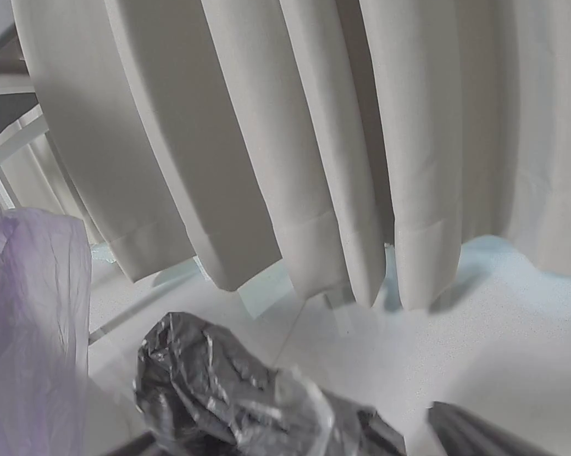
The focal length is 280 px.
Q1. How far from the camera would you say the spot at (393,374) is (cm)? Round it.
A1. 20 centimetres

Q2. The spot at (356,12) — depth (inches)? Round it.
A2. 6 inches

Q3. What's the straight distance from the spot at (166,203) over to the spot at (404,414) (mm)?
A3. 398 millimetres

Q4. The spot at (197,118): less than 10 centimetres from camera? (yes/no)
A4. no

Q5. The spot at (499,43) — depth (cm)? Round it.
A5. 19 centimetres

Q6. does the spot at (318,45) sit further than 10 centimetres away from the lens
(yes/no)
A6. yes

